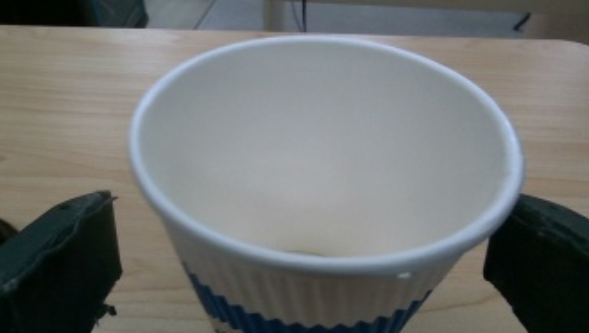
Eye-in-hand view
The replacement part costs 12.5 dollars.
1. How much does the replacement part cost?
12.5 dollars
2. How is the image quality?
Slightly soft and a bit dim
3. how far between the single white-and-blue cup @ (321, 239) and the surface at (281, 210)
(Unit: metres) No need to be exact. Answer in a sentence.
I'd say 0.02 metres.
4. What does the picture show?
A white paper cup with a blue pattern stands in front of a light wood surface, with dark gripper fingers on either side.
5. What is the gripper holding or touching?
The cup is between the gripper's fingers, but it isn't clear whether they are touching it.
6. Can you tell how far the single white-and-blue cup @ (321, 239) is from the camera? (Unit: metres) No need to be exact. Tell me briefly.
Roughly 0.15 metres from the viewpoint.
